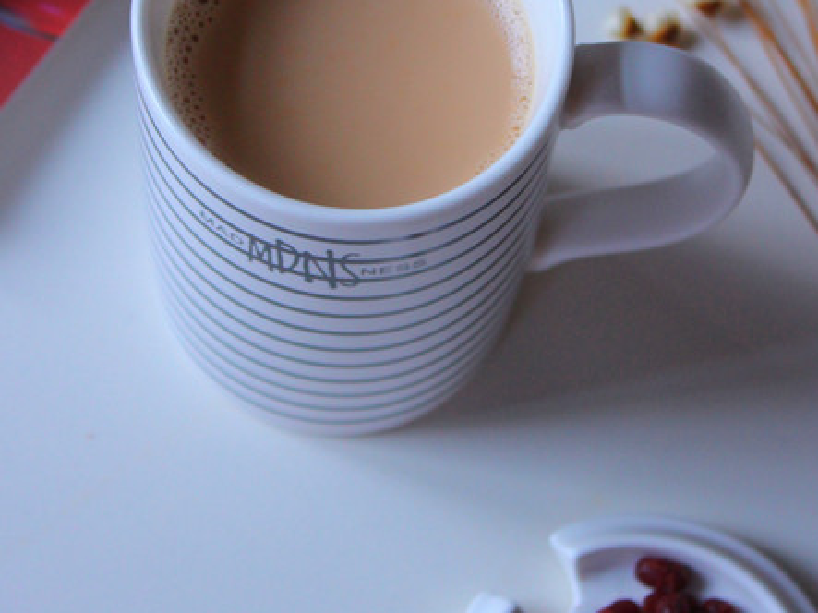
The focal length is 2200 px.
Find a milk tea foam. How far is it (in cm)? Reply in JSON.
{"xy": [351, 52], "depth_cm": 44.4}
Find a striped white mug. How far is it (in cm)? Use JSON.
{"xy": [420, 257], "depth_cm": 39.8}
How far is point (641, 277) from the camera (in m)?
0.50
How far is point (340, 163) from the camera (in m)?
0.43
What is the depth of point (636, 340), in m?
0.49
